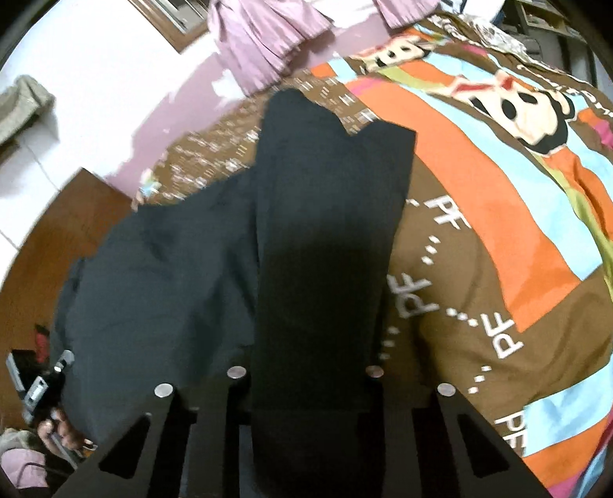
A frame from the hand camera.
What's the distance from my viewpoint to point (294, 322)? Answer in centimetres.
10.2 centimetres
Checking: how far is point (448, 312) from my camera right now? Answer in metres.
0.135 metres
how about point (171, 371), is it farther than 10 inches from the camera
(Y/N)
N
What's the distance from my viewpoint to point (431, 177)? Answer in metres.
0.193 metres
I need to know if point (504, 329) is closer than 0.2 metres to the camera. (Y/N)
Y
